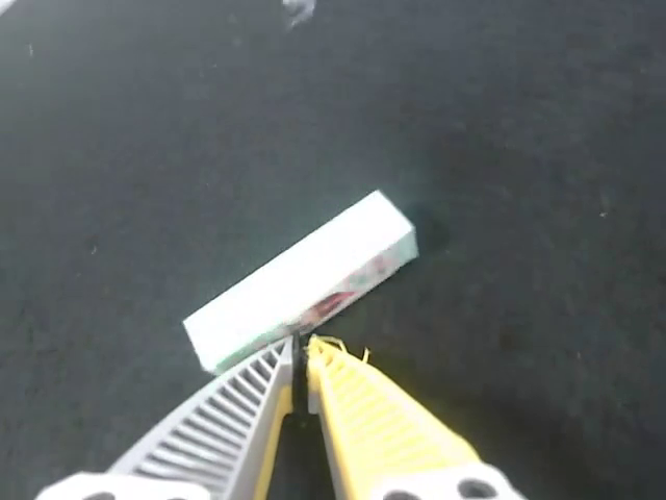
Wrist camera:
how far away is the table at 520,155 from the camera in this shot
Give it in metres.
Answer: 0.144
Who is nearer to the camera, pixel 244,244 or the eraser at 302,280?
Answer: eraser at 302,280
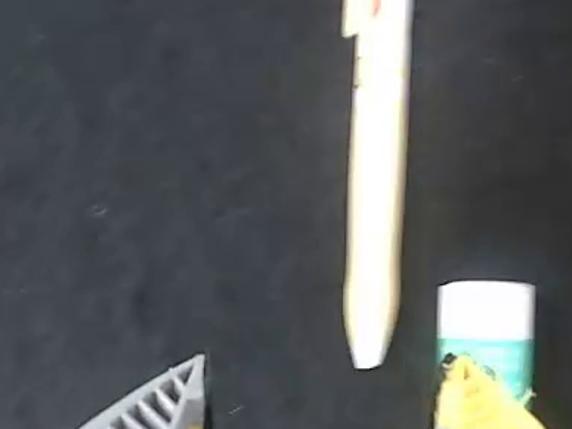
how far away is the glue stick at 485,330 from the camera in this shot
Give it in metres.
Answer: 0.160
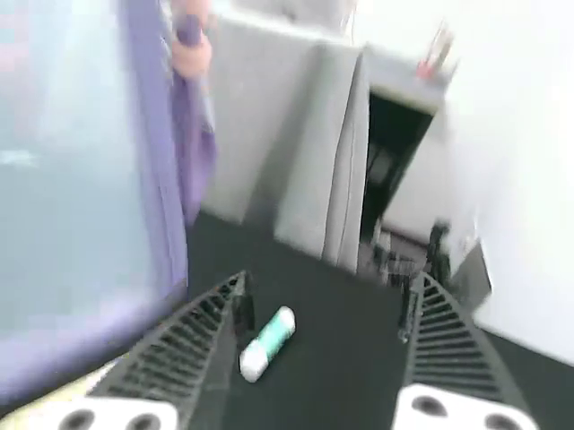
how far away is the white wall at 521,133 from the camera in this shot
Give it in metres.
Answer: 1.449
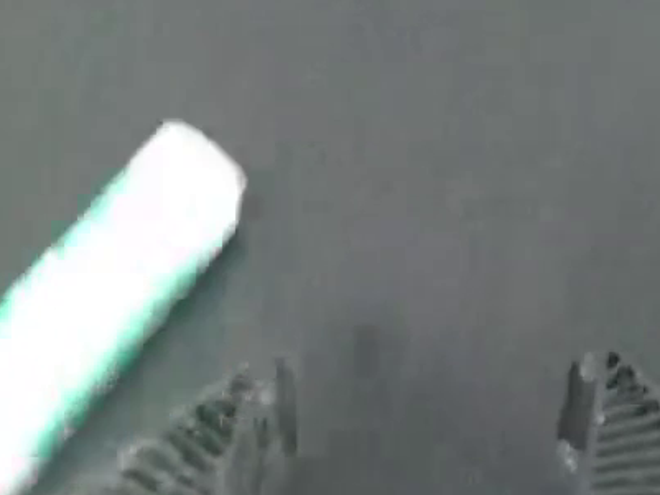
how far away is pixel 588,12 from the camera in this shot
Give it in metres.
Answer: 0.194
